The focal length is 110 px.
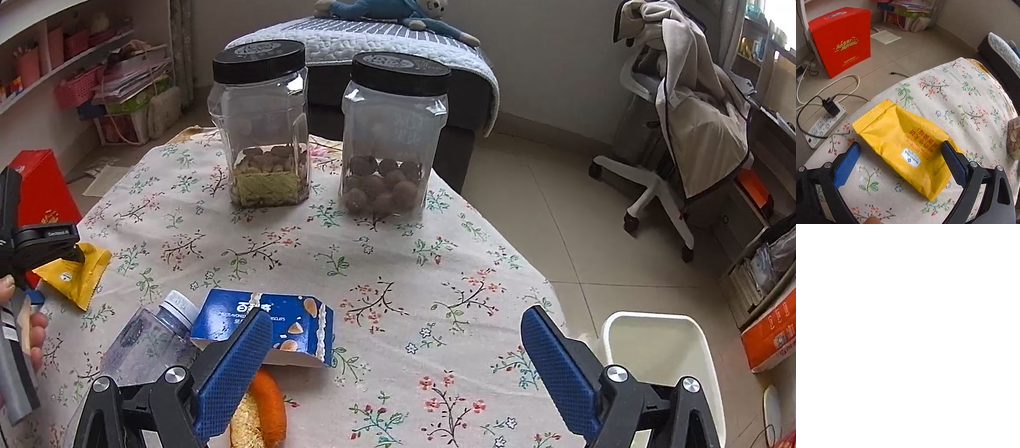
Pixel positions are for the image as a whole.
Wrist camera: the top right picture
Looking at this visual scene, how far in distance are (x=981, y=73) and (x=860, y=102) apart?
0.43m

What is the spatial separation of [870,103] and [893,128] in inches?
1.93

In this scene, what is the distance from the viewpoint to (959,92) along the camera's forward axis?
17.3 centimetres

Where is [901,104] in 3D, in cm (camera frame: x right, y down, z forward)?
(-0.8, -1.0, 14.0)

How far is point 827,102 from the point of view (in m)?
0.26

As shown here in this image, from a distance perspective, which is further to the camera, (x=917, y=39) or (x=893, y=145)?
(x=917, y=39)

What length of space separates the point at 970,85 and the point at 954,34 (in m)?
0.96

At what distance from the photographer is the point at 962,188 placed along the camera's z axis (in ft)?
0.36

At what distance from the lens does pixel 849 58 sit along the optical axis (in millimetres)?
409

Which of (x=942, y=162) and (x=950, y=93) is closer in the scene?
(x=942, y=162)

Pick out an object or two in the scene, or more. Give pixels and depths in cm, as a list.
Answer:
- yellow snack wrapper [903,144]: 11.1 cm
- power strip [827,124]: 30.9 cm
- floral tablecloth [954,96]: 16.7 cm
- red box [840,41]: 29.8 cm

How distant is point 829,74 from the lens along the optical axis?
1.246ft

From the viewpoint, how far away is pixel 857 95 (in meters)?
0.41

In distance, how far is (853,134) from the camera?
10.9 cm

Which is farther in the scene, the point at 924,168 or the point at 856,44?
the point at 856,44

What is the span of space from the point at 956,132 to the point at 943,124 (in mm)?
24

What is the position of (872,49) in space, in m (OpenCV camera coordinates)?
(-0.208, -0.385, 0.544)

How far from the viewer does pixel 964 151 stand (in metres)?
0.13
